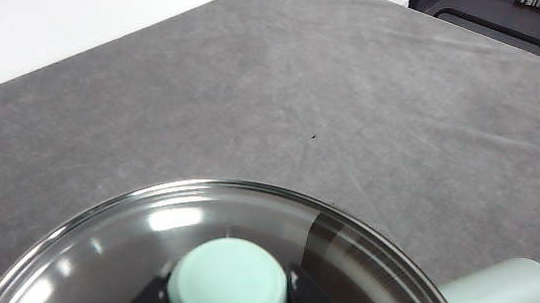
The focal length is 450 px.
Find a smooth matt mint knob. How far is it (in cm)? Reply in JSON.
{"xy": [226, 287], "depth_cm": 9.9}
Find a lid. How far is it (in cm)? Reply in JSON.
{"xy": [72, 283], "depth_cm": 16.0}
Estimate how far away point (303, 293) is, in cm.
10.1
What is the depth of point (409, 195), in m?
0.40
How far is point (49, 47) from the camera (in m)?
0.51
